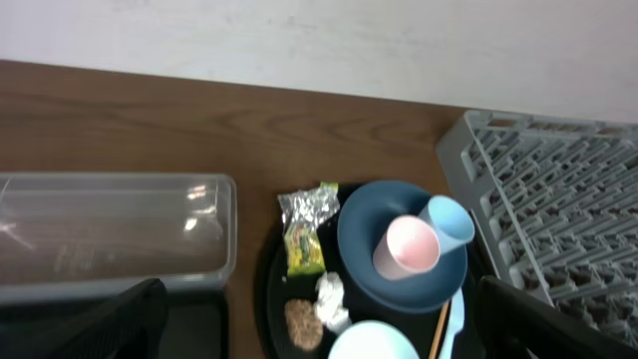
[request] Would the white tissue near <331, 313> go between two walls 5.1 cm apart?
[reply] yes
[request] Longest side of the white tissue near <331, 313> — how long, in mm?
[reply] 74 mm
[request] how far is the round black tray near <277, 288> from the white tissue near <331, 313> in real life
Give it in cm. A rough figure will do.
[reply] 8 cm
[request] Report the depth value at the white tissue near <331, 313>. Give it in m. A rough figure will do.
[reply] 0.40 m
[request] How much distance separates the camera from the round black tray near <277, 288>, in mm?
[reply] 441 mm
